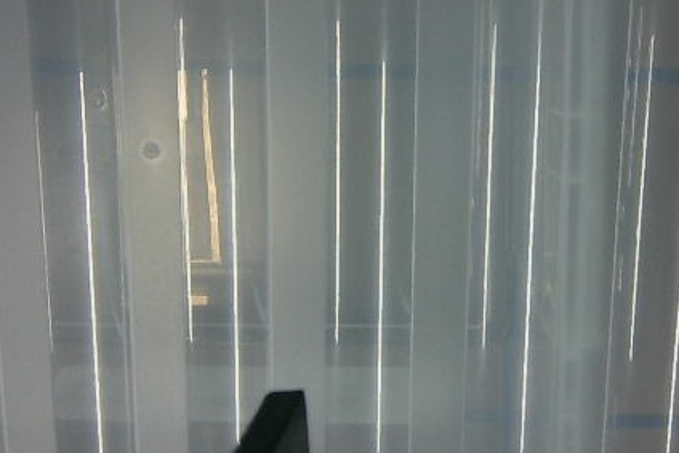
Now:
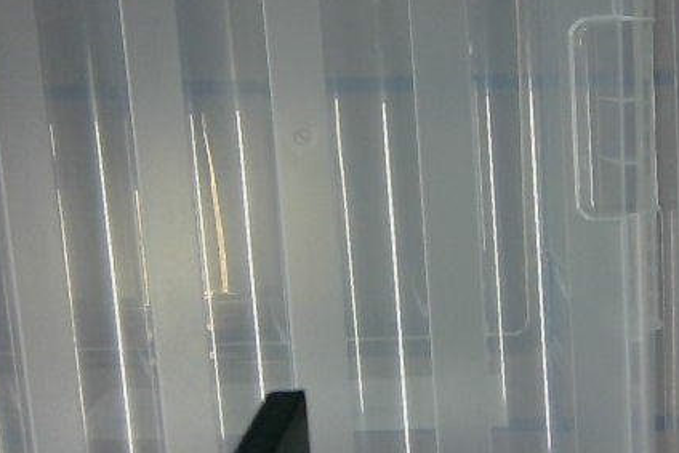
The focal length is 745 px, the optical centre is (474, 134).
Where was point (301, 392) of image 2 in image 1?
on the gripper
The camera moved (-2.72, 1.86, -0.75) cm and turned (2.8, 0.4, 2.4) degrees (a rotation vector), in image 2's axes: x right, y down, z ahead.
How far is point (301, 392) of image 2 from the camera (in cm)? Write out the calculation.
In image 1: it moves with the camera, so can't triangulate
Depth by eye ≈ 14.9 cm
